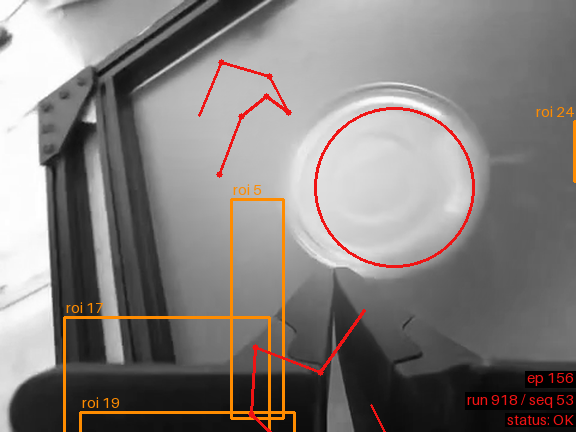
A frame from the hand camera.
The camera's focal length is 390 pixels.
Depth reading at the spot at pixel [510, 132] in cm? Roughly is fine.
18 centimeters
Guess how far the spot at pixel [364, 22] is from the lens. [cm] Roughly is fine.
23 centimeters
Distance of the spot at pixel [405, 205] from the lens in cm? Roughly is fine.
16 centimeters
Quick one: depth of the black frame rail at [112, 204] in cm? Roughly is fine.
27 centimeters
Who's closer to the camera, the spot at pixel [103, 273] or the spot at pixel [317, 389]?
the spot at pixel [317, 389]
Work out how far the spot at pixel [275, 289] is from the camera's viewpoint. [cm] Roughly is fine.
21 centimeters
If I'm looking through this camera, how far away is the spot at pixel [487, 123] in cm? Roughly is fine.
19 centimeters
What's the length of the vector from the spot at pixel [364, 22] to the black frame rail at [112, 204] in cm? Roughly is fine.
20 centimeters
